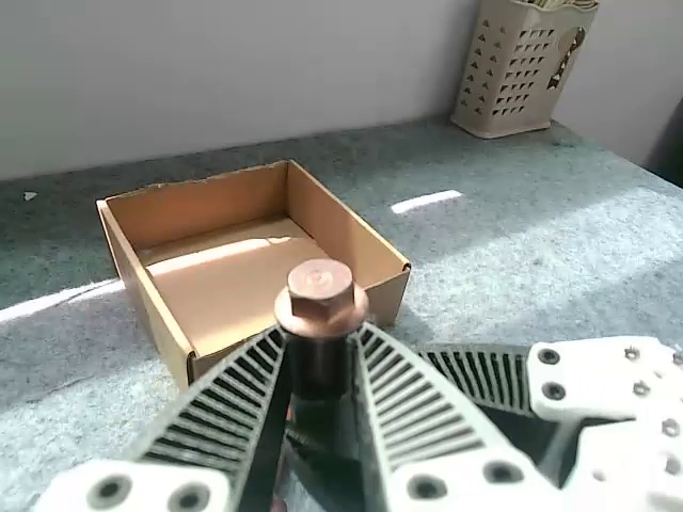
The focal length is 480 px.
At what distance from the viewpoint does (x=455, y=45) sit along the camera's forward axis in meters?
0.600

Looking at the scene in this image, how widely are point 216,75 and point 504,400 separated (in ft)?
1.397

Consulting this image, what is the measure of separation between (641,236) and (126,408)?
1.585ft

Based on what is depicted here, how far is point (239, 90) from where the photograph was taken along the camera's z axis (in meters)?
0.479

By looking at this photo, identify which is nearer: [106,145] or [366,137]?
[106,145]

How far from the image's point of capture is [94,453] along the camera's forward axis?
0.242 meters

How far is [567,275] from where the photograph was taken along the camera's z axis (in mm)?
413

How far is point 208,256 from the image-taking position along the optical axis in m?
0.366

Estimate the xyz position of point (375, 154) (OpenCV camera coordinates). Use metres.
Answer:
(0.038, -0.114, 0.541)

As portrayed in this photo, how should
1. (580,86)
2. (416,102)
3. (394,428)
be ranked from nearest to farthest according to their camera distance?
(394,428), (416,102), (580,86)

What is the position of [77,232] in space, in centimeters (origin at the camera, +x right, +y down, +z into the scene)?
(-20.2, -1.8, 37.0)

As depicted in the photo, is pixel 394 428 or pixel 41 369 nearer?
pixel 394 428

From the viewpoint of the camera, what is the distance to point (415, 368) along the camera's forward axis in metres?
0.097

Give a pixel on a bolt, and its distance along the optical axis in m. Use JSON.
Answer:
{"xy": [318, 291], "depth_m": 0.099}

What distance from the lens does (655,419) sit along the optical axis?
0.094 meters

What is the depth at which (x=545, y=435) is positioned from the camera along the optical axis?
0.111m

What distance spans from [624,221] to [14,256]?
0.551m

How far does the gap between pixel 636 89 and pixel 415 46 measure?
0.546m
